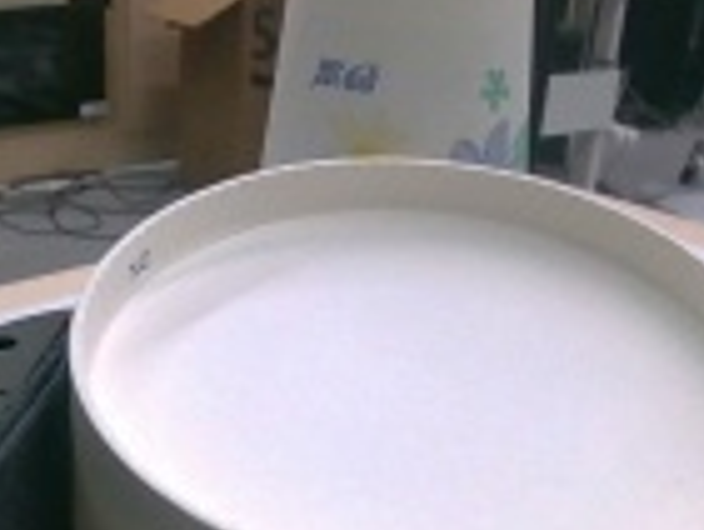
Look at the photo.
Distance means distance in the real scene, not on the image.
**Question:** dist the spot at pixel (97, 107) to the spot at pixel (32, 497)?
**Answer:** roughly 299.1 cm

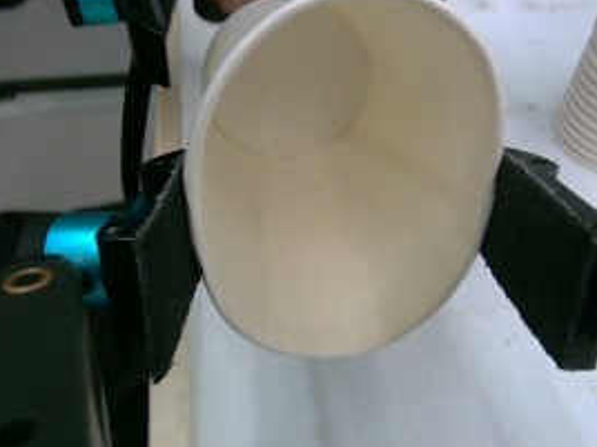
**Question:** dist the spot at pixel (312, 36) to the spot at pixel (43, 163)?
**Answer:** roughly 128.9 cm

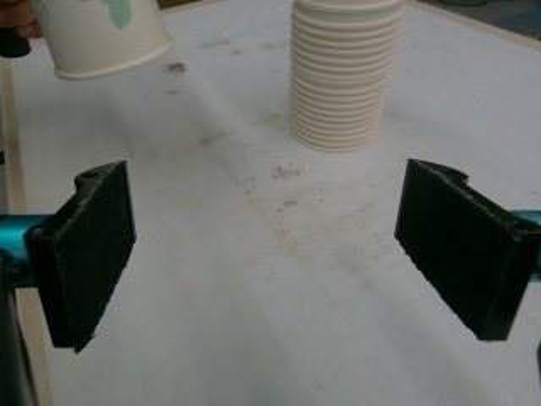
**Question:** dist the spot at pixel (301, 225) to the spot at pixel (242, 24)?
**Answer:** roughly 35.3 cm

